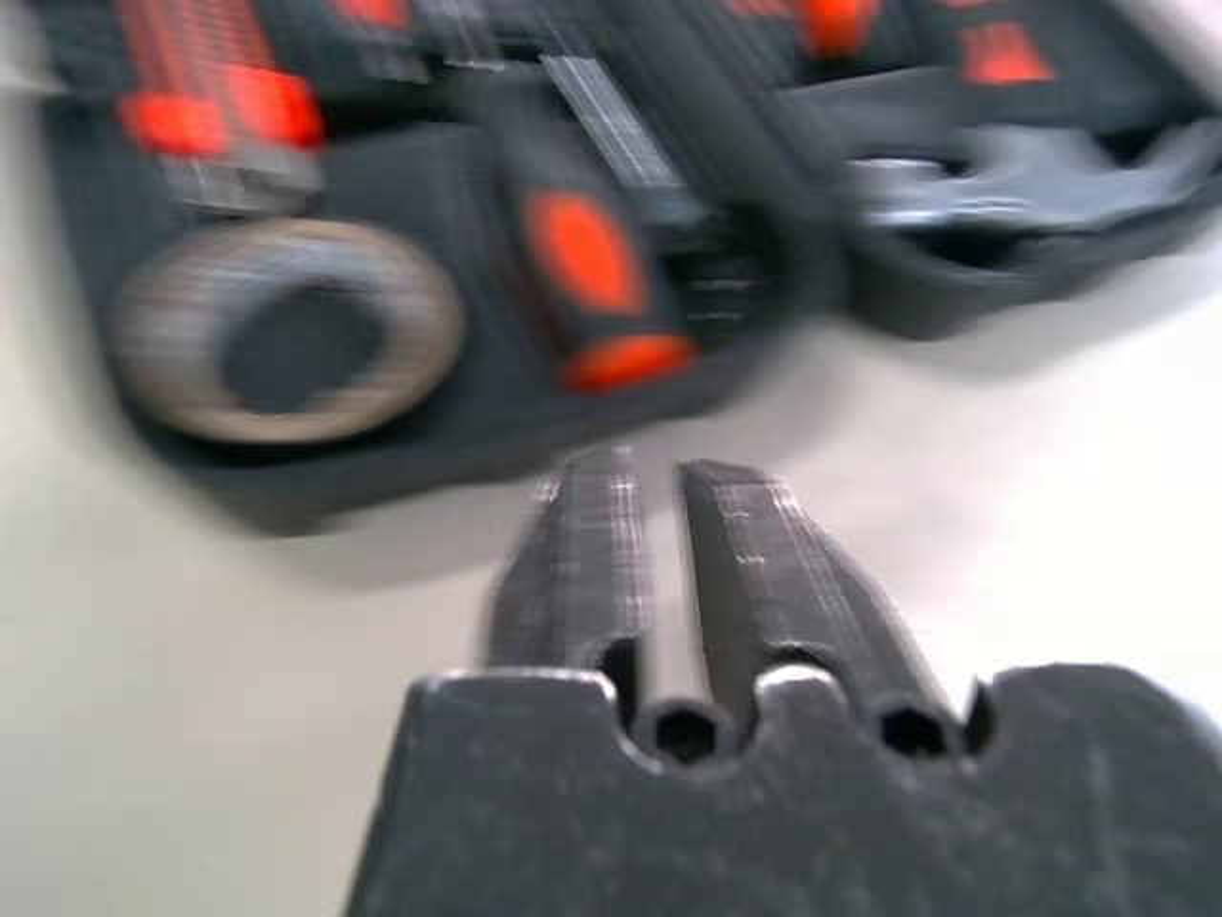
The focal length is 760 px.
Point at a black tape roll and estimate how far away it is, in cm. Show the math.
Pixel: (201, 295)
Opposite edges: (115, 332), (463, 332)
Size in the image = 463 - 115 = 348 px
Real size: about 5.9 cm
Depth = focal length * real size / size in the image = 760 * 5.9 / 348 = 12.9 cm
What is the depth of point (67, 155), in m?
0.148
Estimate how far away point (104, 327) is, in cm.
12.9
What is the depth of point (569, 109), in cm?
17.3
